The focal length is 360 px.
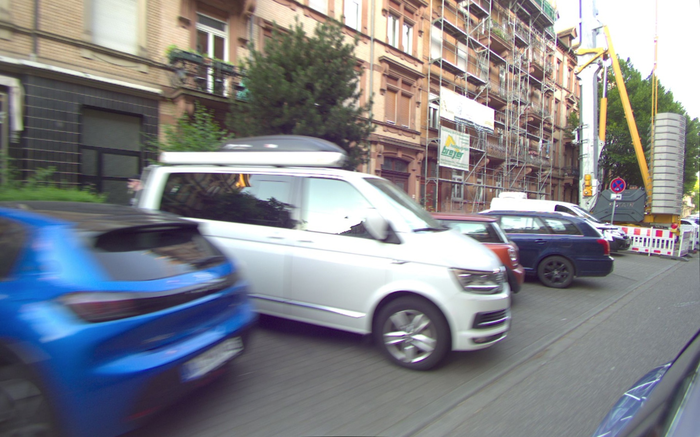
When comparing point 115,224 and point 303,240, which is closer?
point 115,224

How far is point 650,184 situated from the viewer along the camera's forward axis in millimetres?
16174

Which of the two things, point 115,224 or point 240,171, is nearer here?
point 115,224

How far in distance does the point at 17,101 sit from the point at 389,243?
9976 mm

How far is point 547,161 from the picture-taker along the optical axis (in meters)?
27.9

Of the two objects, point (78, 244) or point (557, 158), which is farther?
point (557, 158)

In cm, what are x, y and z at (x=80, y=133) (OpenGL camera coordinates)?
(-693, 204, -946)

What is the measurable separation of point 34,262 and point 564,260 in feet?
26.5

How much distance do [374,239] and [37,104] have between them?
9.80 meters

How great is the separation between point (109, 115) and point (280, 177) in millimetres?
8639

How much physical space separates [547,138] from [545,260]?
25395 mm

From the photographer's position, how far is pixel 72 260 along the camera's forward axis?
2.08 metres

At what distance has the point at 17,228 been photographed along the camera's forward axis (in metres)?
2.29

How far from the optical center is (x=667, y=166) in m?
15.0

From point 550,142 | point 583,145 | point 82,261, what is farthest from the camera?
point 550,142

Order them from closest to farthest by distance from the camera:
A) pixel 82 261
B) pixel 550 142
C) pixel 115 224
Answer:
pixel 82 261 → pixel 115 224 → pixel 550 142

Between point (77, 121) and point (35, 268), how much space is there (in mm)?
9279

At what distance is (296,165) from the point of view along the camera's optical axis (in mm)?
4315

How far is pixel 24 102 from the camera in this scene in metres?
8.75

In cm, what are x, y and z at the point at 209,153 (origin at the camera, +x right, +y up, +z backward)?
(-169, 73, -453)

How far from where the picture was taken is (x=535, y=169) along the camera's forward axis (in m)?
28.9

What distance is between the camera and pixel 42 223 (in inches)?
87.6

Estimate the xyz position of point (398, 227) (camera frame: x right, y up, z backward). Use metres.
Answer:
(0.52, -0.12, -3.53)
